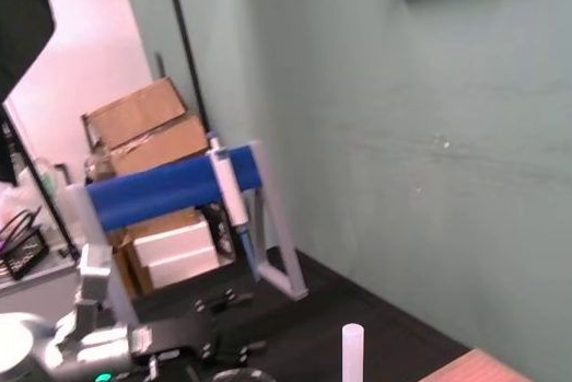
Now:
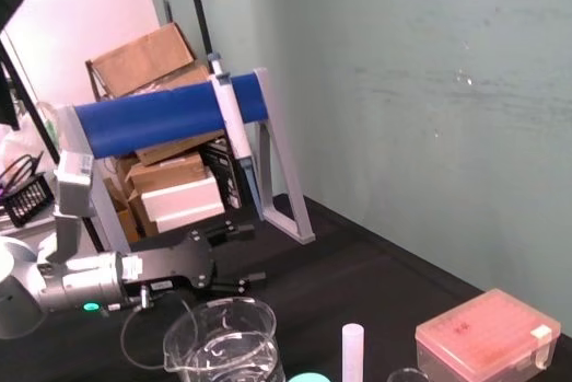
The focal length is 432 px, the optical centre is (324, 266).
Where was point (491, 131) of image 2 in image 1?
[469, 189]
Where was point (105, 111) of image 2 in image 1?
[112, 188]
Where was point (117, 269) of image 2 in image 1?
[129, 342]
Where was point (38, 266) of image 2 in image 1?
[58, 344]
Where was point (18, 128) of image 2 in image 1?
[17, 185]
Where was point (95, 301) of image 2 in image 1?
[107, 372]
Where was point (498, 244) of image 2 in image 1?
[480, 292]
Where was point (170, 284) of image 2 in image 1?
[177, 353]
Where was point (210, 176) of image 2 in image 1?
[202, 221]
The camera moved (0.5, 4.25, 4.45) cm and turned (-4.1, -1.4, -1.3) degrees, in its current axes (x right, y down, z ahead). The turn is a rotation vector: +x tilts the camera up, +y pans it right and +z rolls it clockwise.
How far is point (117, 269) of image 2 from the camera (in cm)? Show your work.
Same point in image 1: (129, 342)
Lens distortion: small
Without the rotation = (129, 342) rotated by (4.1, 1.4, 1.3) degrees = (142, 306)
Parallax in y = 306 - 269 = 37 px
Pixels from centre = 306 - 266 = 40 px
Depth = (focal length * move down - pixels from centre * move ahead) / parallax = (432 * 4.25 - 40 * 4.45) / 37 = (1836 - 178) / 37 = 1658 / 37 = 44.8 cm
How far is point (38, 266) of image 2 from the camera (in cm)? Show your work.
Same point in image 1: (58, 344)
Lens distortion: small
Without the rotation = (58, 344) rotated by (4.1, 1.4, 1.3) degrees = (74, 306)
Parallax in y = 306 - 266 = 40 px
Pixels from centre = 306 - 266 = 40 px
Depth = (focal length * move down - pixels from centre * move ahead) / parallax = (432 * 4.25 - 40 * 4.45) / 40 = (1836 - 178) / 40 = 1658 / 40 = 41.5 cm
